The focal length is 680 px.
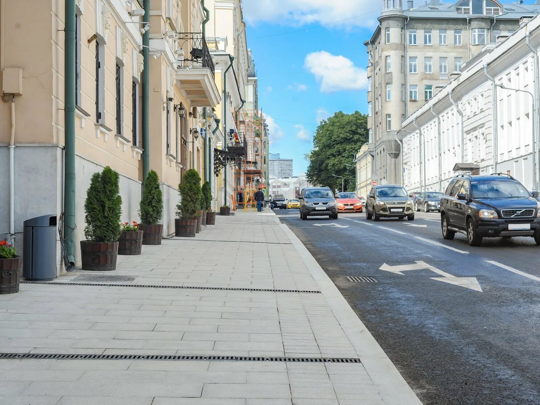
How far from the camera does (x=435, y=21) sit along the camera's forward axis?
79713 mm

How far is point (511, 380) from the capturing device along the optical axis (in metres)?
4.89

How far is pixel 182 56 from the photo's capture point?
2275 cm

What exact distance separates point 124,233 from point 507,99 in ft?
132

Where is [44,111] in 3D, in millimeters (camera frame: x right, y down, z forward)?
(-3256, -1312, 9720)

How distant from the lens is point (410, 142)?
77468 mm

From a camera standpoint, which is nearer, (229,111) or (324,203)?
(324,203)

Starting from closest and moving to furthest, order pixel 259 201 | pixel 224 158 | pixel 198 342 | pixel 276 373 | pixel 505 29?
pixel 276 373 < pixel 198 342 < pixel 224 158 < pixel 259 201 < pixel 505 29

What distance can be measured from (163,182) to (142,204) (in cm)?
295

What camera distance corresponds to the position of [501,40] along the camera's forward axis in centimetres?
4935

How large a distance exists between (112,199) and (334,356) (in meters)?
6.05

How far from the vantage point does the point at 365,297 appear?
351 inches

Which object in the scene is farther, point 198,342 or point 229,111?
point 229,111

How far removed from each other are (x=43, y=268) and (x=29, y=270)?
184mm

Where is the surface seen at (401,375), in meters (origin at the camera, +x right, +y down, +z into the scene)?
(0.96, 1.26, 4.97)

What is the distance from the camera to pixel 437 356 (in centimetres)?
566

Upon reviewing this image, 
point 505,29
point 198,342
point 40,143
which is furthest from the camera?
point 505,29

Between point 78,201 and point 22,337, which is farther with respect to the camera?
point 78,201

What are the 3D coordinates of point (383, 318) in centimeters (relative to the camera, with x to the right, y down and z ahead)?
(124, 127, 743)

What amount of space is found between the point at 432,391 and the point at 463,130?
5452cm

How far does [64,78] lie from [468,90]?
50.0 m

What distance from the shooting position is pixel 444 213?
731 inches

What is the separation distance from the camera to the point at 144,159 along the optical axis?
56.5 feet
